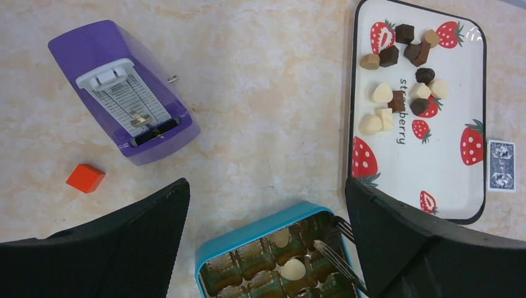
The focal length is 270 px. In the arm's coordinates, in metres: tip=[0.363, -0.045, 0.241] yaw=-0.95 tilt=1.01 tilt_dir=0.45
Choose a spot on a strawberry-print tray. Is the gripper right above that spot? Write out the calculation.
Strawberry-print tray: at (419, 159)
Spot straight below the gripper: (225, 182)
Gap right in the picture ~ 0.315 m
Gap up in the picture ~ 0.035 m
Picture right, in the arm's axes = (cos(yaw), sin(yaw)) = (cos(-0.95), sin(-0.95)) = (0.582, -0.813)
Picture up, in the arm's axes = (-sin(yaw), cos(yaw)) = (0.813, 0.582)
Move = gap right * picture right + gap up * picture up = 0.315 * (0.582, -0.813) + 0.035 * (0.813, 0.582) = (0.212, -0.236) m
Goal = tip + move = (0.363, -0.045) + (0.212, -0.236) = (0.575, -0.281) m
Length of the move = sqrt(0.212**2 + (-0.236)**2) = 0.317 m
Lined up (within 0.02 m)? 0.317 >= 0.02, so no
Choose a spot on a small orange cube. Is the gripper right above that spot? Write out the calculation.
Small orange cube: at (84, 179)
Spot straight below the gripper: (225, 182)
Gap right in the picture ~ -0.160 m
Gap up in the picture ~ 0.003 m
Picture right, in the arm's axes = (cos(yaw), sin(yaw)) = (cos(-0.95), sin(-0.95)) = (0.582, -0.813)
Picture up, in the arm's axes = (-sin(yaw), cos(yaw)) = (0.813, 0.582)
Move = gap right * picture right + gap up * picture up = -0.160 * (0.582, -0.813) + 0.003 * (0.813, 0.582) = (-0.091, 0.132) m
Goal = tip + move = (0.363, -0.045) + (-0.091, 0.132) = (0.272, 0.087) m
Length of the move = sqrt((-0.091)**2 + 0.132**2) = 0.160 m
Lined up (within 0.02 m)? 0.160 >= 0.02, so no
